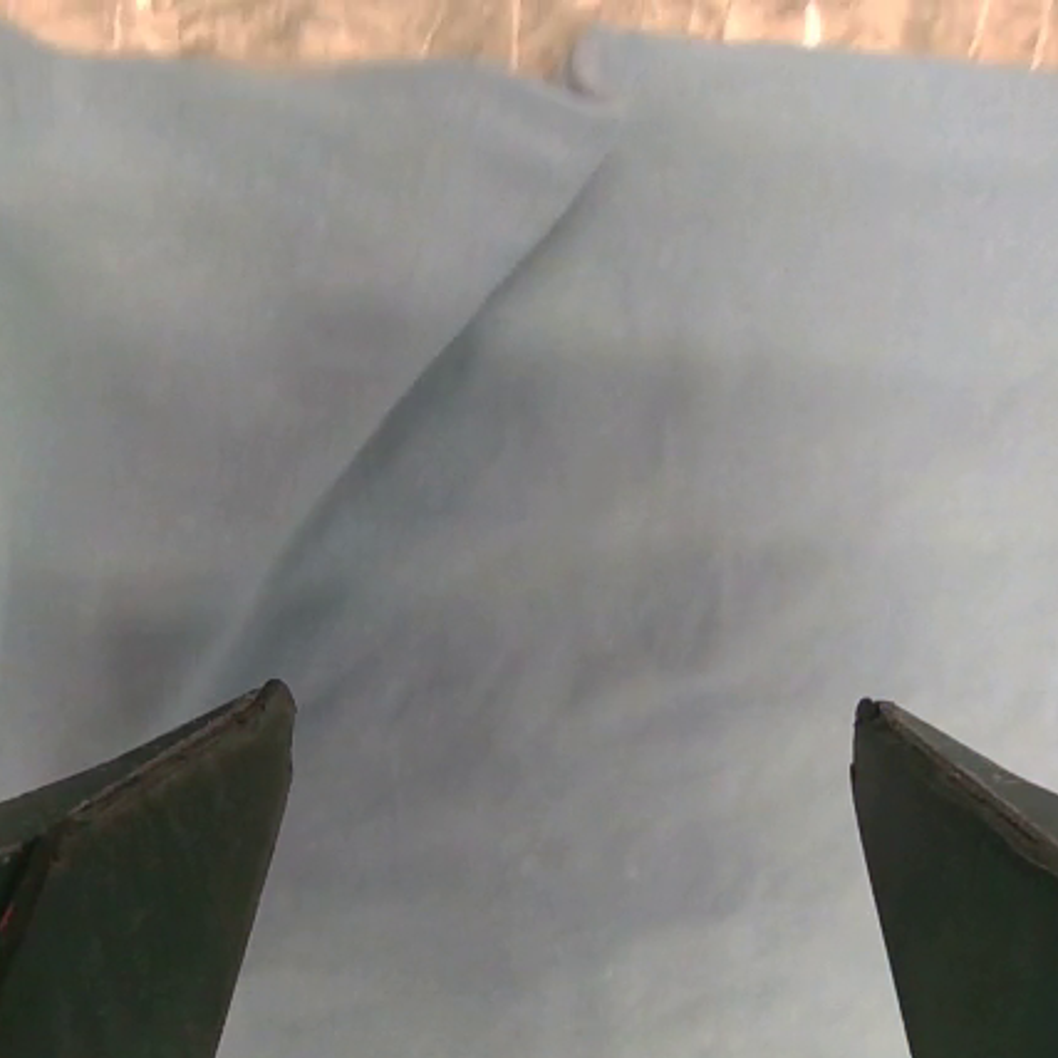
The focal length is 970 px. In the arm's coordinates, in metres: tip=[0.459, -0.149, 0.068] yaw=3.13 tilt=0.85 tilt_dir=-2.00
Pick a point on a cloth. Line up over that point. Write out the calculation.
Cloth: at (697, 397)
Spot straight below the gripper: (471, 658)
Error right in the picture ≈ 0.048 m
Error up in the picture ≈ 0.054 m
Picture right, in the arm's axes = (cos(yaw), sin(yaw)) = (cos(3.13), sin(3.13)) = (-1.000, 0.012)
Picture up, in the arm's axes = (-sin(yaw), cos(yaw)) = (-0.012, -1.000)
Move = error right × picture right + error up × picture up = 0.048 × (-1.000, 0.012) + 0.054 × (-0.012, -1.000) = (-0.049, -0.053) m
New position = tip + move = (0.459, -0.149) + (-0.049, -0.053) = (0.410, -0.202) m
Length of the move = √((-0.049)² + (-0.053)²) = 0.072 m
Lined up to begin with (within 0.02 m)? 0.072 ≥ 0.02, so no
